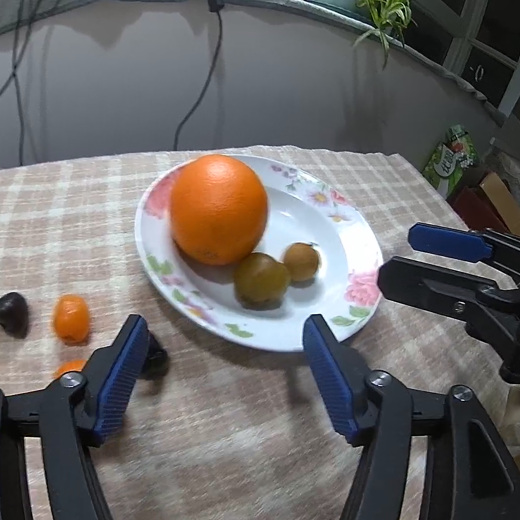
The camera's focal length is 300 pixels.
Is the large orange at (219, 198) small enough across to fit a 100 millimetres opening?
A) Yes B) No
A
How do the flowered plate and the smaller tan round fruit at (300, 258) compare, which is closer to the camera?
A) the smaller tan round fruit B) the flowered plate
A
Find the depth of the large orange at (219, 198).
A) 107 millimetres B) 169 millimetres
B
